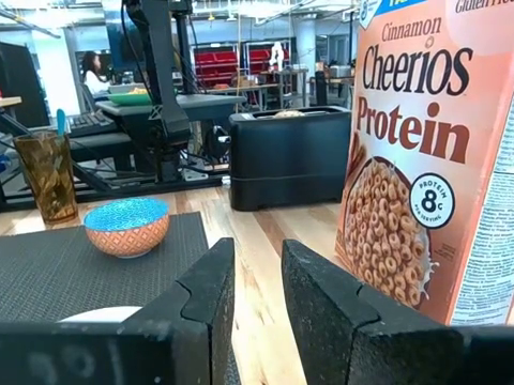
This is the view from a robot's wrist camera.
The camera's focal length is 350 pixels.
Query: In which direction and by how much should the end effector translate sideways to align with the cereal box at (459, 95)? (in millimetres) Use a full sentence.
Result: The side-to-side move that centers the gripper on the cereal box is 147 mm to the right.
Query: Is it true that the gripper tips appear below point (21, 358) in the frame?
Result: No.
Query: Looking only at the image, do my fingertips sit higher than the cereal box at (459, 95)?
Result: No.
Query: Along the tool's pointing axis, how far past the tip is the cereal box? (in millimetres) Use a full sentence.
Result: Looking down the gripper's axis, the fingertips are behind the cereal box by 145 mm.
